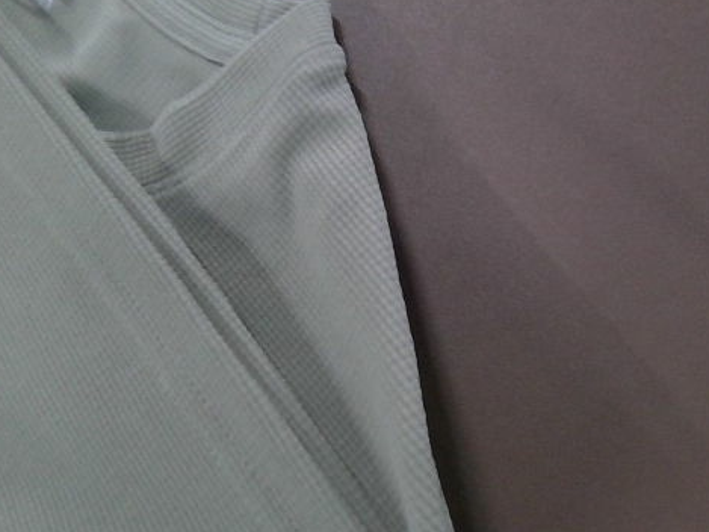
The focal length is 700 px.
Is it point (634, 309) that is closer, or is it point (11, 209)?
point (634, 309)

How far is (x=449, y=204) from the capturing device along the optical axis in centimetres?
19.8

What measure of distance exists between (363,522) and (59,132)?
5.83 inches

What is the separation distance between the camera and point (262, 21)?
0.210 meters

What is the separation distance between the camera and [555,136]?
19.2 centimetres

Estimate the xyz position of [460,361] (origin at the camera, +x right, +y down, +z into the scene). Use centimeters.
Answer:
(3.0, 2.7, 19.3)

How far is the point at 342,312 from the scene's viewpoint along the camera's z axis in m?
0.194

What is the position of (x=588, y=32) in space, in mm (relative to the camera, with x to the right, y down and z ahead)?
(65, -65, 193)

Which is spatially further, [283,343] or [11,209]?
[11,209]

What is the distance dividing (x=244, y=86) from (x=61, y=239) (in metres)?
0.075

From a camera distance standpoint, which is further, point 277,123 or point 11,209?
point 11,209

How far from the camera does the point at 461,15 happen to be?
202mm

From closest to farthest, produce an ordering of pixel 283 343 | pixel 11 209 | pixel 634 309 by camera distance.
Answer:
pixel 634 309, pixel 283 343, pixel 11 209

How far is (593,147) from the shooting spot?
18.9cm

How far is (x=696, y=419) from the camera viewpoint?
0.176 m

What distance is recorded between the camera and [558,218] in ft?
0.622

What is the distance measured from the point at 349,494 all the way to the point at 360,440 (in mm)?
15

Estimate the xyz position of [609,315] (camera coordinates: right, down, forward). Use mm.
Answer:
(69, 13, 184)

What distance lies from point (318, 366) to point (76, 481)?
8.3cm

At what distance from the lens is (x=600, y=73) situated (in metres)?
0.191

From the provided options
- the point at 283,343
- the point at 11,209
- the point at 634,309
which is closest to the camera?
the point at 634,309

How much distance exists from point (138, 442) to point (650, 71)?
0.585 feet

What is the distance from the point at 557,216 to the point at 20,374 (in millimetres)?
170
